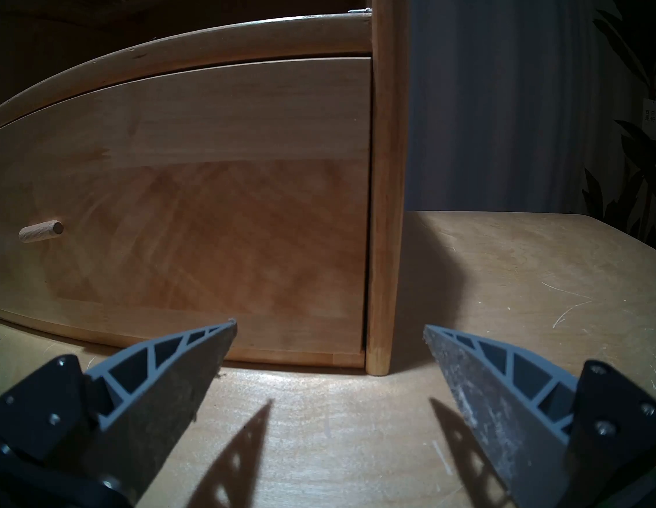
Q: what depth is point (395,131) at
A rough figure will do.
A: 11 centimetres.
Q: Say which is more distant from the camera: point (504,305) or point (67,220).
A: Point (504,305).
Q: Quick one: depth of point (181,44)? A rough figure will do.
A: 10 centimetres.
Q: Tell me the distance from the camera to point (436,13). A rough figure will do.
A: 74 centimetres.
Q: Please give distance of point (504,305) from point (500,59). A rough figure will do.
A: 96 centimetres.
Q: Report the depth value at point (500,59). A rough figure will do.
A: 77 centimetres.
Q: Estimate depth: point (585,191). A rough figure will do.
A: 84 centimetres.
